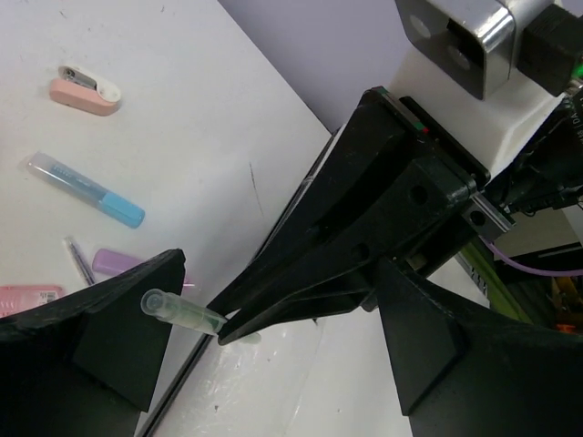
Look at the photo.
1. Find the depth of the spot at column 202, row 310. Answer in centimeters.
Roughly 16.0 centimeters.
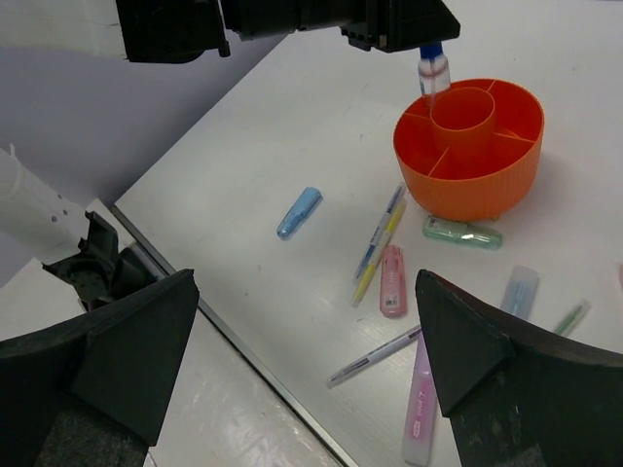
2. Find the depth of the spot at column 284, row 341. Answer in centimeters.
Roughly 44.8 centimeters.
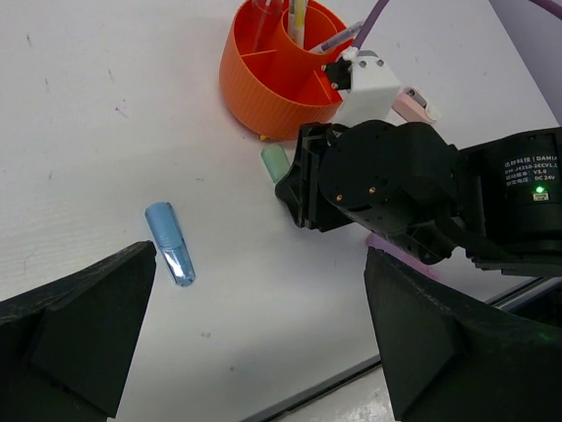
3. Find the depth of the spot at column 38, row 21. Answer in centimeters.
Roughly 40.8 centimeters.
